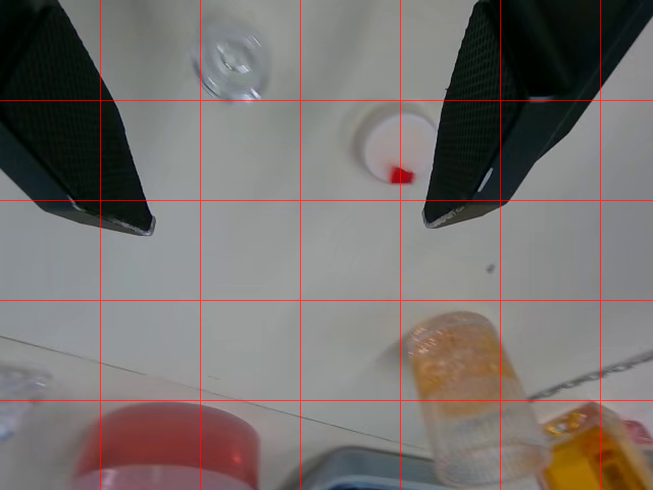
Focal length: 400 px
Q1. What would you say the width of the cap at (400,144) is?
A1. 3.4 cm

